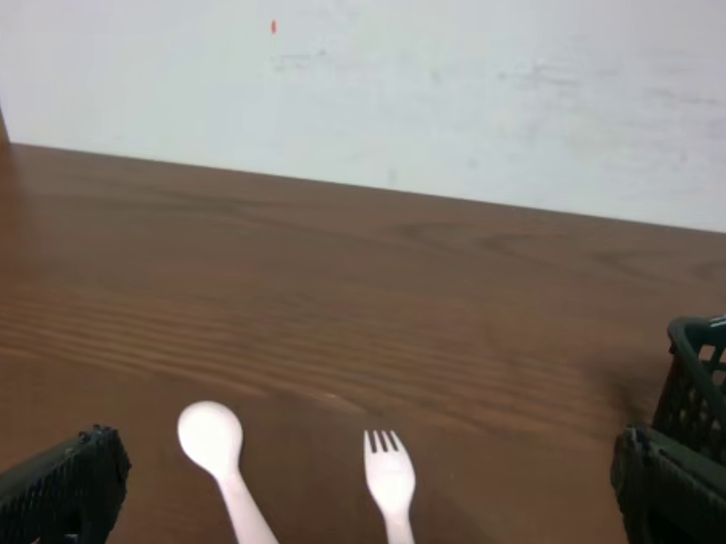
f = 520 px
Input: What's the depth to the surface at x=189, y=391?
(a) 0.33 m
(b) 0.04 m
(c) 0.16 m
(d) 0.08 m
Output: a
Input: If you measured from the camera, would the surface at x=33, y=517 or the surface at x=385, y=8 be closer?
(a) the surface at x=33, y=517
(b) the surface at x=385, y=8
Output: a
Input: How far away does the surface at x=710, y=287 sit from the point where this was shot?
(a) 0.48 m
(b) 0.27 m
Output: a
Input: Between the surface at x=668, y=314 and the surface at x=350, y=29, how far is it?
(a) 0.19 m
(b) 0.40 m
(c) 0.81 m
Output: b
